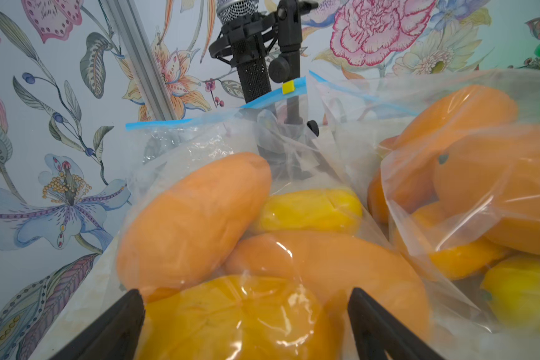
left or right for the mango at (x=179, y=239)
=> Left.
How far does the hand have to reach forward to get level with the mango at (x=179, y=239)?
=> 24 millimetres.
